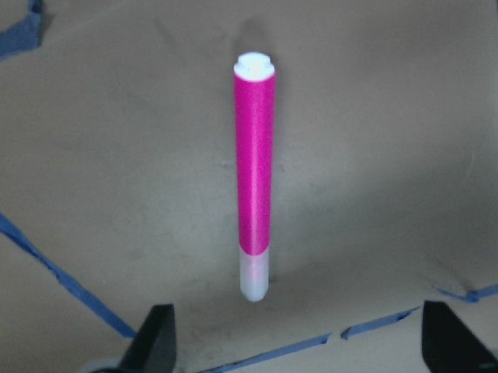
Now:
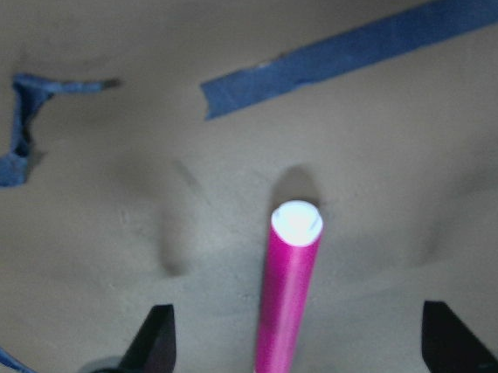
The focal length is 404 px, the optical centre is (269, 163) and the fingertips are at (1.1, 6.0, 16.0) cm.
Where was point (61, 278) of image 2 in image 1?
[71, 148]
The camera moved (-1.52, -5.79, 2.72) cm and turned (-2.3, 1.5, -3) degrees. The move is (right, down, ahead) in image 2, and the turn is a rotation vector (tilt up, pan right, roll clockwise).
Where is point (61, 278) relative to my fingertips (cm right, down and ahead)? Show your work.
In image 1: (71, 148)
Lens distortion: small
Corrected for the turn = (71, 148) rotated by (2.3, -1.5, 3) degrees = (59, 121)
Parallax in y = 121 - 278 = -157 px
Pixels from centre = 121 - 163 = -42 px
Depth = (focal length × move down - pixels from centre × move ahead) / parallax = (404 × (-5.79) - (-42) × 2.72) / (-157) = (-2339.16 - (-114.24)) / (-157) = -2224.92 / (-157) = 14.2 cm
Right of the camera = (x - centre x) × depth / focal length = (61 - 269) × 14.2 / 404 = -7.3 cm
Down from the camera = (y - centre y) × depth / focal length = (278 - 163) × 14.2 / 404 = 4.0 cm
From the fingertips = (right, down, depth) - fingertips = (-7.3, 4.0, 14.2) - (1.1, 6.0, 16.0) = (-8.4, -2.0, -1.8) cm
Would the fingertips close on that exact spot? no
